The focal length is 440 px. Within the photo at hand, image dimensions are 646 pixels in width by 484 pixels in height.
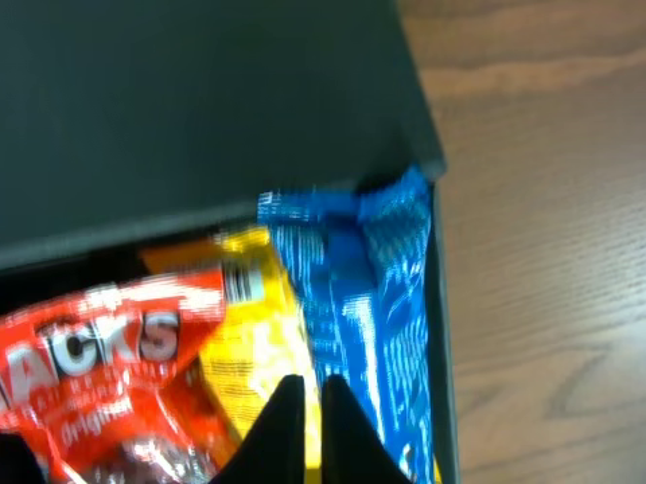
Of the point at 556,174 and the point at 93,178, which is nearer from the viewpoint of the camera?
the point at 93,178

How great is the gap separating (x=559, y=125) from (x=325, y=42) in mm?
165

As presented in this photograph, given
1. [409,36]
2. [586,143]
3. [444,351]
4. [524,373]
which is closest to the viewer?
[444,351]

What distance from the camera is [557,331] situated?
11.41 inches

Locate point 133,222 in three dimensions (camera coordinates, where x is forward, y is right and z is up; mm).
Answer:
(130, -57, 6)

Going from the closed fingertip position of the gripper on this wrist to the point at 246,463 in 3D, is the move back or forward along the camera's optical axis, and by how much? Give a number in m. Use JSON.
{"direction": "back", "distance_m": 0.037}

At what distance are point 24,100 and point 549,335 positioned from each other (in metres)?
0.306

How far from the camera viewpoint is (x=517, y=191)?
25.5 centimetres

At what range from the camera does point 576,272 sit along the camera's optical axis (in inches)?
11.05

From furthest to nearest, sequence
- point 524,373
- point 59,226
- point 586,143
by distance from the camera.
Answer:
1. point 524,373
2. point 586,143
3. point 59,226

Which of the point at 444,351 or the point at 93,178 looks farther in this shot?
the point at 444,351

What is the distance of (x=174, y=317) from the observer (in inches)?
6.77

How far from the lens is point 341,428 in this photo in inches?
2.66

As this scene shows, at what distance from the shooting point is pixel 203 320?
176 millimetres

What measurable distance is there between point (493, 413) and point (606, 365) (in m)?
0.090

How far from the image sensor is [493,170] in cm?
24.7

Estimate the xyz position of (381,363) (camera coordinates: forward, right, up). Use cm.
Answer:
(14.6, 1.9, -4.1)

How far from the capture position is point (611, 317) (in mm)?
298

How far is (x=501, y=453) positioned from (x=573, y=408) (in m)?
0.062

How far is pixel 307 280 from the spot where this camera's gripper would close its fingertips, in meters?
0.046

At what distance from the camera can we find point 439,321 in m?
0.169

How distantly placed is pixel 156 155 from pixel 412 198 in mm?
83

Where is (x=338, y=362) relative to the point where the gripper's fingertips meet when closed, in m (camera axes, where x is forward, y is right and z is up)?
(0.049, 0.009, -0.006)

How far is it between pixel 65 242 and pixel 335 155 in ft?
0.286

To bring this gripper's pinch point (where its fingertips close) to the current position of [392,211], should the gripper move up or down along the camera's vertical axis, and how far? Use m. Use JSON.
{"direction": "up", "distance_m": 0.044}

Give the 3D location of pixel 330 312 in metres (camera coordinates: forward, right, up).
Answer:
(0.137, 0.002, -0.022)
